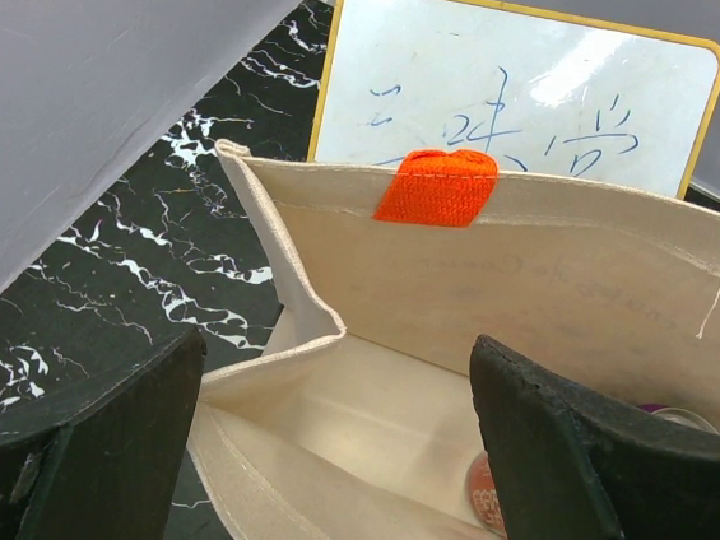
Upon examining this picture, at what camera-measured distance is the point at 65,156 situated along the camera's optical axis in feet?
1.36

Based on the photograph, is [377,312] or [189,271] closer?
[377,312]

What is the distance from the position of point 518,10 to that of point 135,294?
1.256 ft

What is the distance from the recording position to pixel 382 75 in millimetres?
399

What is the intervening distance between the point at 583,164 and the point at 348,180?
0.29 metres

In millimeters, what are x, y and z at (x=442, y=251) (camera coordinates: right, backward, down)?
(38, -230, -8)

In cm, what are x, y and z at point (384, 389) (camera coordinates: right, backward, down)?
(1.9, -40.0, 9.6)

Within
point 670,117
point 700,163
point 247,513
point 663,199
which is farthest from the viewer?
point 700,163

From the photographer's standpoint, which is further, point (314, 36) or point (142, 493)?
point (314, 36)

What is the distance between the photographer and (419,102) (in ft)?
1.32

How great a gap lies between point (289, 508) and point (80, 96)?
38.7 centimetres

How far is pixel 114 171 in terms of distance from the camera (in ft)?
1.52

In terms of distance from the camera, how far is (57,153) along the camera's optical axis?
0.41 meters

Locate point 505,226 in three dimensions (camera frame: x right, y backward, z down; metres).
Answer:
(0.059, -0.206, -0.018)

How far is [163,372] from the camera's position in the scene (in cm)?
11.5

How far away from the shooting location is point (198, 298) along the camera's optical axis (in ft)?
1.39

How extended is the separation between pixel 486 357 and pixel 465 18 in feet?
1.11

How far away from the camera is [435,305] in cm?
29.7

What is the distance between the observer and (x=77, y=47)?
0.38 m

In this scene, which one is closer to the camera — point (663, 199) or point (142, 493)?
point (142, 493)

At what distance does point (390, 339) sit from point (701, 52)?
0.32 metres

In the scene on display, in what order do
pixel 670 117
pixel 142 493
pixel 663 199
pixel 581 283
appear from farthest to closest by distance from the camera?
pixel 670 117
pixel 581 283
pixel 663 199
pixel 142 493

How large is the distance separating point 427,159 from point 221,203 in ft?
1.06
